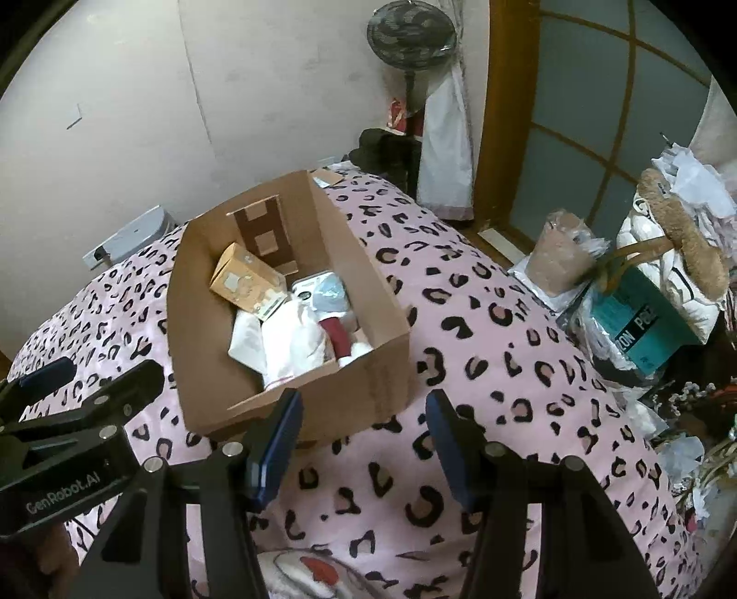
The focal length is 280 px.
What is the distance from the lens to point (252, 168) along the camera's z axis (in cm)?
107.9

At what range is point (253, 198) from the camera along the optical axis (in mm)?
269

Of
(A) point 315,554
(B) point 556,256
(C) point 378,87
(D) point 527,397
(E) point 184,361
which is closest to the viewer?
(E) point 184,361

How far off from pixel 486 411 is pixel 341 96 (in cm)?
135.4

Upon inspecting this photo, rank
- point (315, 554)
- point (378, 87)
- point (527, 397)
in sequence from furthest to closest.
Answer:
point (378, 87), point (527, 397), point (315, 554)

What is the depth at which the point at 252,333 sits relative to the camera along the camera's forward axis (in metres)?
0.28

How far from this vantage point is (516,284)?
414 millimetres

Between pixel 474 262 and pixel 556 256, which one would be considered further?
pixel 556 256

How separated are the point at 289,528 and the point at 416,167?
130.3 cm

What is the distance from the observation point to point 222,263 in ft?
0.89

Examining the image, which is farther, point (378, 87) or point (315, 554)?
point (378, 87)

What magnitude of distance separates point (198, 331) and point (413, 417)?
218 mm

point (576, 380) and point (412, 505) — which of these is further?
point (576, 380)

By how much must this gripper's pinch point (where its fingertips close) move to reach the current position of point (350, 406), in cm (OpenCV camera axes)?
(-1.0, 2.7, 7.3)

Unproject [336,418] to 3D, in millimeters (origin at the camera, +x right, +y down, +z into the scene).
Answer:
(-20, 78, 213)

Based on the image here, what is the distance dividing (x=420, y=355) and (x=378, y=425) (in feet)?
0.30

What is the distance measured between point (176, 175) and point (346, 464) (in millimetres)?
1262

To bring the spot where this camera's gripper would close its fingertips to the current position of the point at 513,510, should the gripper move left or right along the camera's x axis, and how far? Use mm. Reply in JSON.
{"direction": "right", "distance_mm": 35}

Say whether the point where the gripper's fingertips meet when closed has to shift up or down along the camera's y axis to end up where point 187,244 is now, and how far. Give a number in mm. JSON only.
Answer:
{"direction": "up", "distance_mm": 112}

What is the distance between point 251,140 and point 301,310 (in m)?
1.10

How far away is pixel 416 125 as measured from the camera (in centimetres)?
107.4

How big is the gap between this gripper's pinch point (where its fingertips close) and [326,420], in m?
0.09

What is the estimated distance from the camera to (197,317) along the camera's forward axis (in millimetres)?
222

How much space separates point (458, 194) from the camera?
1.14m

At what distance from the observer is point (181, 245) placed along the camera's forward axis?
230 millimetres

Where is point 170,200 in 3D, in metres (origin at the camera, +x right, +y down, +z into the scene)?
(-0.847, -0.521, 0.961)

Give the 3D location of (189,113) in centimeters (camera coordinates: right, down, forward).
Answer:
(-68.7, -81.6, 74.5)
